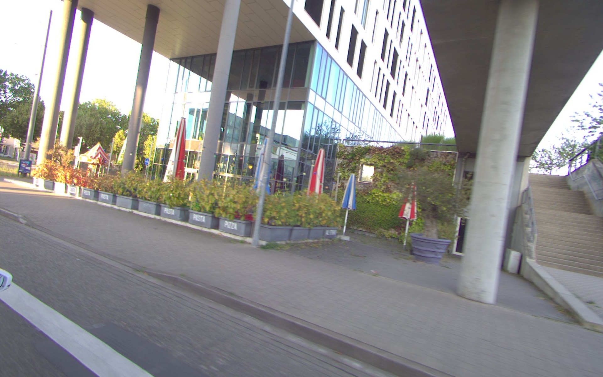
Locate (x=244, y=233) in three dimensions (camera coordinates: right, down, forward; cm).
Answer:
(-159, 95, 841)

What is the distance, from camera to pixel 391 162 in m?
20.2

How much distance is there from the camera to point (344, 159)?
2209 cm

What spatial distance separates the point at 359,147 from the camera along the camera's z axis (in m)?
21.6

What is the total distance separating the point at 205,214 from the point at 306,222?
3.14 metres

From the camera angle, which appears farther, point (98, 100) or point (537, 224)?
point (98, 100)

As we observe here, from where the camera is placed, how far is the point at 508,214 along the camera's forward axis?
18.4ft

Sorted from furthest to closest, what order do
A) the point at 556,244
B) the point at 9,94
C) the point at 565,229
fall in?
the point at 9,94
the point at 565,229
the point at 556,244

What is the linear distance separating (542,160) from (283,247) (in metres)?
41.4

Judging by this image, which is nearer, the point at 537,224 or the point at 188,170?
the point at 537,224

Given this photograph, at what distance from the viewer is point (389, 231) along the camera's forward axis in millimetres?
20199

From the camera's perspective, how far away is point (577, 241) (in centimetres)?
1233

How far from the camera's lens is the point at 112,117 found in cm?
7524

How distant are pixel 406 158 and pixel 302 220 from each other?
12.8m

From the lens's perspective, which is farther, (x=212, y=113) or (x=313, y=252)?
(x=212, y=113)

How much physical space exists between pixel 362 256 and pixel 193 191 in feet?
18.2

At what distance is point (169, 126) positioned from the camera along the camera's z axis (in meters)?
24.1

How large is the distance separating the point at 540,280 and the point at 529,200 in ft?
35.6

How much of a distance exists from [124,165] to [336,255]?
14.2 m

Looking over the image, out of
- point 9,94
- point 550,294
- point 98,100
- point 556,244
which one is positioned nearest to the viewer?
point 550,294

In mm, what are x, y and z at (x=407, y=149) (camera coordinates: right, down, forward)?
(6718, -2914, 19833)

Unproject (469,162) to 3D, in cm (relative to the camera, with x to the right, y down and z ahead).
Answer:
(989, -198, 1838)

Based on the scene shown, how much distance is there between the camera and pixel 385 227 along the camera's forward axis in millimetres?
20192
